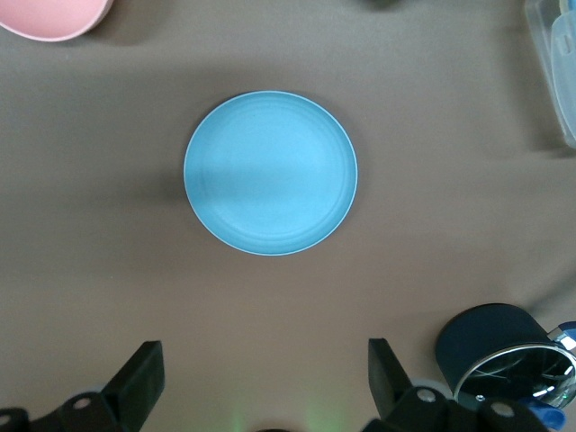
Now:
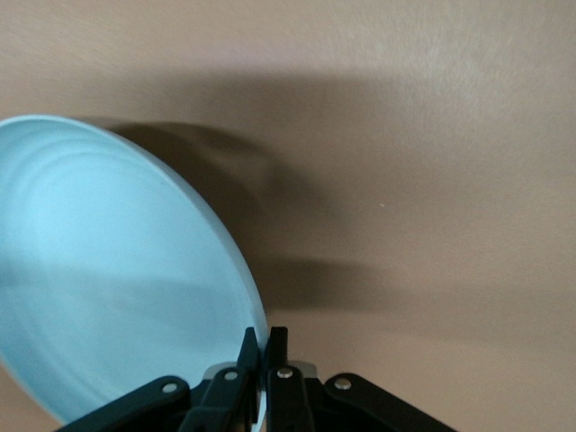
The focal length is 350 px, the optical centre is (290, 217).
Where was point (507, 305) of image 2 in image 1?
[426, 156]
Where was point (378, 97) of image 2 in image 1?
[365, 69]
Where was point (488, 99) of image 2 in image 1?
[408, 66]
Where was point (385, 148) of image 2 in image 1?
[369, 90]
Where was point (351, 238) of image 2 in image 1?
[357, 133]
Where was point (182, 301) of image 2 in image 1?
[281, 175]
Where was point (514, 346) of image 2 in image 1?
[431, 175]
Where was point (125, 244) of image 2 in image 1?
[252, 150]
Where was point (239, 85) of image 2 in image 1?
[305, 69]
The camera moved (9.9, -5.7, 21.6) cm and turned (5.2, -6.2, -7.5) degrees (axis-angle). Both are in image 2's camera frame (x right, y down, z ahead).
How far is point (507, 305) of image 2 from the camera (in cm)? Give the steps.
Same point in image 1: (426, 156)
Lens distortion: small
With the camera's turn undone = (426, 156) rotated by (-5.2, 6.2, 7.5) degrees = (475, 207)
Shift in y = 207 - 305 = -98 px
Pixels from centre = 207 - 217 = -10 px
Depth = (focal length * move down - pixels from centre * move ahead) / shift = (350 * (-5.7) - (-10) * 21.6) / (-98) = (-1995 - (-216)) / (-98) = -1779 / (-98) = 18.2 cm
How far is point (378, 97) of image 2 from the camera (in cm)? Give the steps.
Same point in image 1: (365, 69)
Lens distortion: small
With the camera's turn undone = (365, 69) rotated by (-5.2, 6.2, 7.5) degrees = (419, 114)
Shift in x = 419 - 378 = 41 px
Pixels from centre = 419 - 290 = 129 px
Depth = (focal length * move right - pixels from centre * move ahead) / shift = (350 * 9.9 - 129 * 21.6) / 41 = (3465 - 2786.4) / 41 = 678.6 / 41 = 16.6 cm
